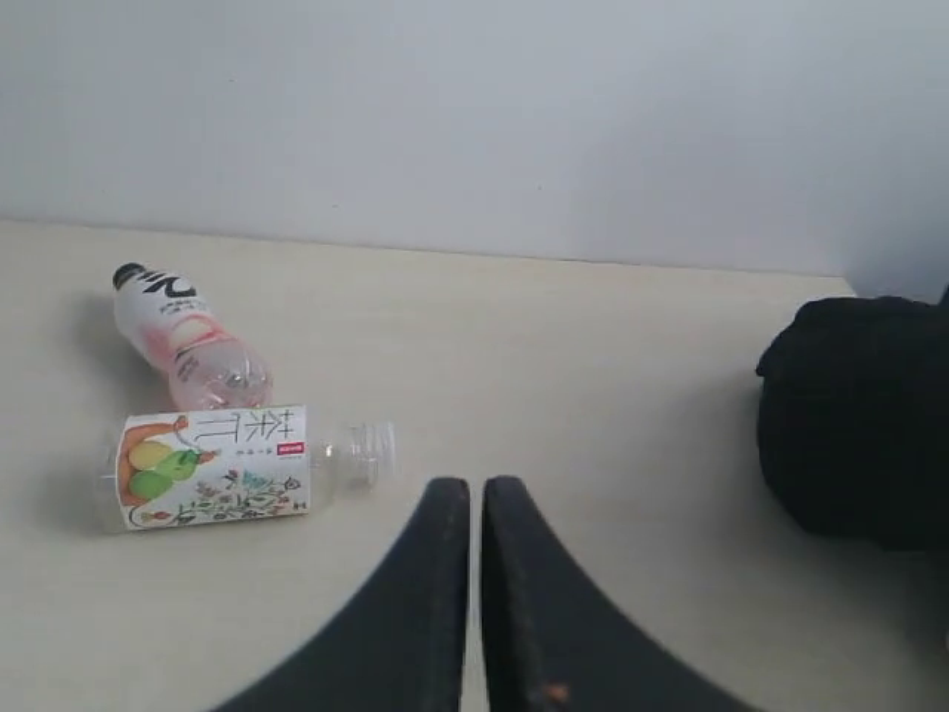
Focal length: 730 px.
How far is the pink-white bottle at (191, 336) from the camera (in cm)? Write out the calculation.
True size ≈ 5.3 cm
Edge pixels: (158, 368), (212, 317)
Apparent size = √((212 − 158)² + (368 − 317)²) = 74 px
Distance from the camera = focal length × true size ÷ apparent size = 730 × 5.3 ÷ 74 = 52.3 cm
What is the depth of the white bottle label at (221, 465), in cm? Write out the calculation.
True size ≈ 11.2 cm
Edge pixels: (116, 474), (309, 459)
Apparent size = √((309 − 116)² + (474 − 459)²) = 194 px
Distance from the camera = focal length × true size ÷ apparent size = 730 × 11.2 ÷ 194 = 42.1 cm
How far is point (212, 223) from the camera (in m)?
0.761
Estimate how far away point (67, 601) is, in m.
0.427
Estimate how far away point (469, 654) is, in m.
0.419
